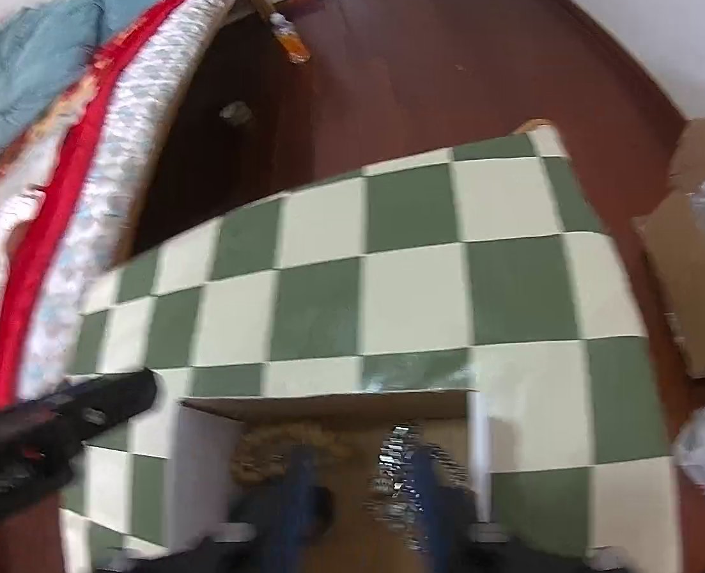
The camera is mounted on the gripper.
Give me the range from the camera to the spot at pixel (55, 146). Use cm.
around 66.0 cm

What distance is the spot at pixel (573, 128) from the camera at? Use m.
around 0.841 m

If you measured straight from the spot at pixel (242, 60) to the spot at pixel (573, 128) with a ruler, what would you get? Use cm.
around 144.4 cm

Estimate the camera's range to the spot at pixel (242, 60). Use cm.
around 158.3 cm

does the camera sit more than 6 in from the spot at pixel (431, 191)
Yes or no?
yes

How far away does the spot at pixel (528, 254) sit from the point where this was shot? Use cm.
around 26.4 cm

